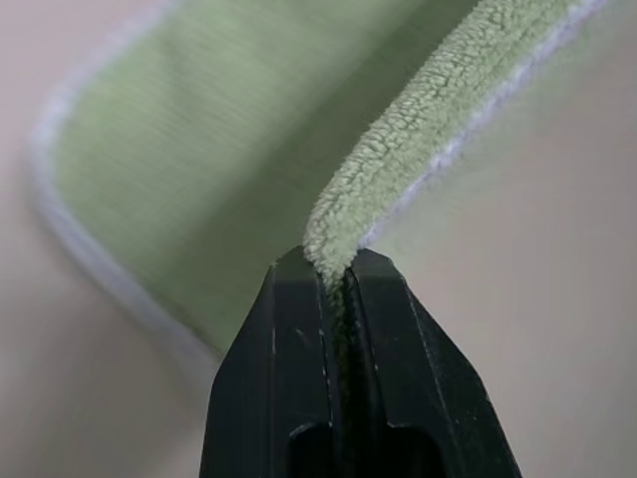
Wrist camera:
Q1. Tell me which of point [418, 98] and point [246, 170] sits nearer to the lens.
A1. point [418, 98]

Q2. depth of point [290, 285]
Measure in cm.
A2. 7.7 cm

Q3. Camera distance of point [54, 234] in cm?
A3. 17.3 cm

Q4. How far into the scene is point [119, 70], counting from the camera in cm?
A4. 18.8 cm

Q5. Please determine whether point [178, 306] is closer to the camera than point [339, 232]. (yes/no)
A5. no

Q6. How far would I have to move to get from point [290, 285] to point [54, 234] in a straight line in cm?
A6. 13.0 cm

Q7. Point [339, 232] from point [418, 98], distance in cm?
A7. 2.5 cm

